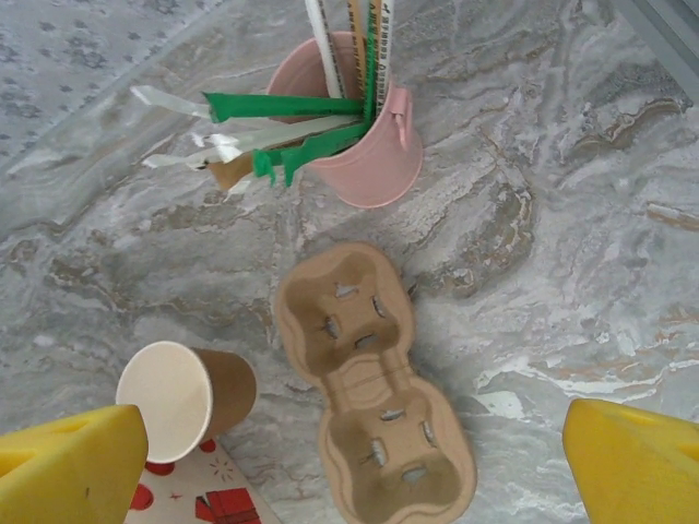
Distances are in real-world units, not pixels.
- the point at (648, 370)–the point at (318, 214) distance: 28.9 centimeters
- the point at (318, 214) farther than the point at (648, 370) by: 10.8 centimeters
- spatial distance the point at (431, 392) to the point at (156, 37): 52.2 centimeters
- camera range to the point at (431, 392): 29.9 centimeters
